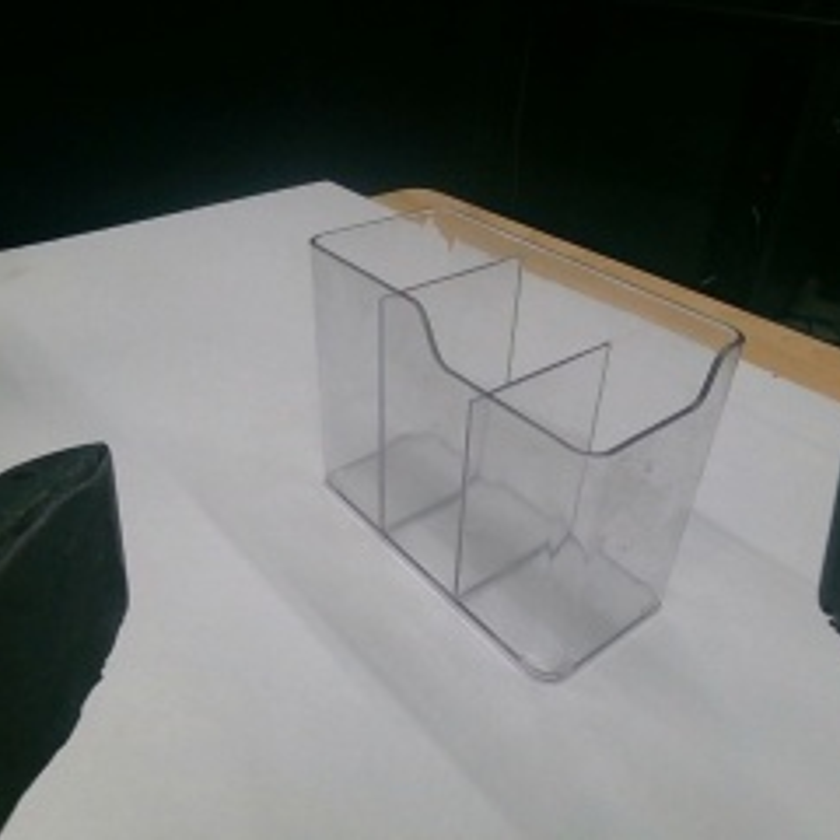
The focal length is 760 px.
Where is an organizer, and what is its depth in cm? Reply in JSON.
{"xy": [491, 348], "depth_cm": 27.4}
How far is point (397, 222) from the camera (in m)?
0.274
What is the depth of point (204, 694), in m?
0.227
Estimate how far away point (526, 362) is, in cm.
27.5
